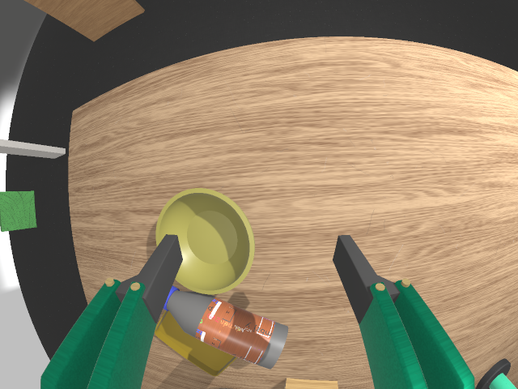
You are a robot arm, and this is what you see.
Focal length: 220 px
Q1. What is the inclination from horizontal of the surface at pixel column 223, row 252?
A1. 0°

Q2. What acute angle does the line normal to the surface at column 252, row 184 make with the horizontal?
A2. 90°

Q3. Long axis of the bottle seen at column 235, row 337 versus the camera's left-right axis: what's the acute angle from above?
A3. 20°

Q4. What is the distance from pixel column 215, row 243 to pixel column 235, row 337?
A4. 3.9 in

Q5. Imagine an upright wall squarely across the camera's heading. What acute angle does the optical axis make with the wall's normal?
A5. 79°

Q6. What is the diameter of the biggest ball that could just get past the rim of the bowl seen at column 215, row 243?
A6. 3.8 in

